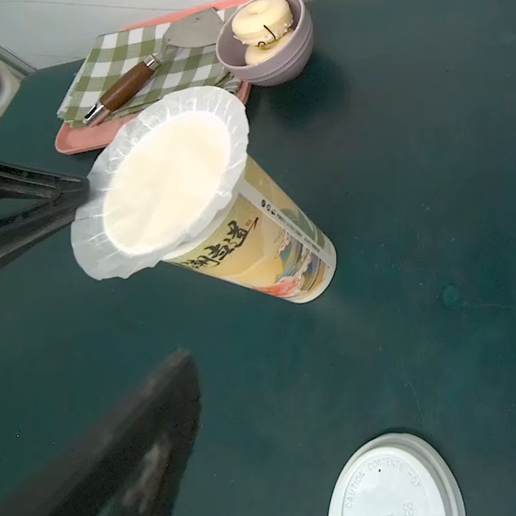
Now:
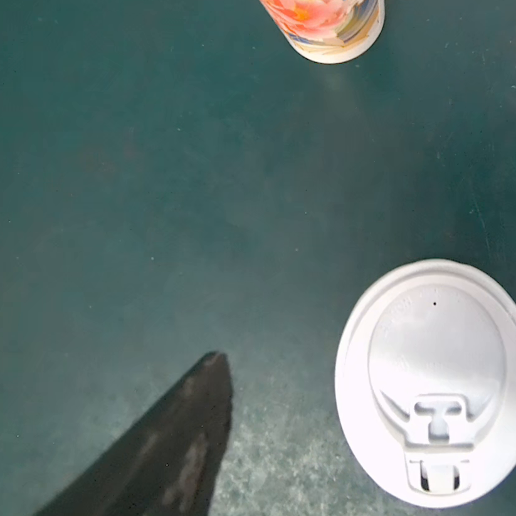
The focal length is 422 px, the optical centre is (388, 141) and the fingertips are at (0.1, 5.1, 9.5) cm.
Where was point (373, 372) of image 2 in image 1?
out of view
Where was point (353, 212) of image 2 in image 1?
[332, 406]
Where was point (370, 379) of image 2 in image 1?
out of view
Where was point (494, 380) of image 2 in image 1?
out of view
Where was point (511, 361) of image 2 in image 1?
[431, 501]
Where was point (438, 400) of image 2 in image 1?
out of view
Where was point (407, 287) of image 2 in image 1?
[362, 461]
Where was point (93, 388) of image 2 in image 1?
out of view
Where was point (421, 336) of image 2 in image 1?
[374, 496]
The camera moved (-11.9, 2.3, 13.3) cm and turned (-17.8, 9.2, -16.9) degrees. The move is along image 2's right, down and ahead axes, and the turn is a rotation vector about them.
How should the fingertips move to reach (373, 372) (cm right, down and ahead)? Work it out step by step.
Match in image 1: out of view, so can't triangulate
Depth ~ 18.8 cm
Right of the camera ~ -0.7 cm
Down from the camera ~ 9.6 cm
From the fingertips = (right, down, depth) - fingertips = (-0.7, 9.6, 18.8) - (0.1, 5.1, 9.5) = (-0.8, 4.5, 9.3) cm
Between the fingers? no
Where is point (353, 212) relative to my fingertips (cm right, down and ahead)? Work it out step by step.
Match in image 1: (332, 406)
Lens distortion: small
With the camera's turn undone = (332, 406) rotated by (17.8, -9.2, 16.9) degrees = (221, 224)
Parallax in x = 221 - 353 = -132 px
Pixels from centre = 221 - 388 = -167 px
Depth = (focal length * move right - pixels from centre * move ahead) / parallax = (422 * (-11.9) - (-167) * 13.3) / (-132) = (-5021.8 - (-2221.1)) / (-132) = -2800.7 / (-132) = 21.2 cm
Right of the camera ~ -1.7 cm
Down from the camera ~ 3.3 cm
From the fingertips = (right, down, depth) - fingertips = (-1.7, 3.3, 21.2) - (0.1, 5.1, 9.5) = (-1.8, -1.8, 11.7) cm
Between the fingers? no
